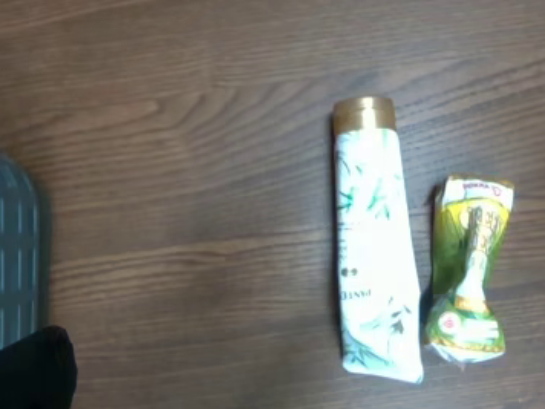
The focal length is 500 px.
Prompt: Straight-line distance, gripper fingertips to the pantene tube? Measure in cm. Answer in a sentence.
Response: It measures 26.9 cm.

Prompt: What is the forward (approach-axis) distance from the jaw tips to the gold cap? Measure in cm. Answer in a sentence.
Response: That'd be 28.9 cm.

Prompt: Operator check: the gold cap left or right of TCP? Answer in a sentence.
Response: It's right for the gold cap.

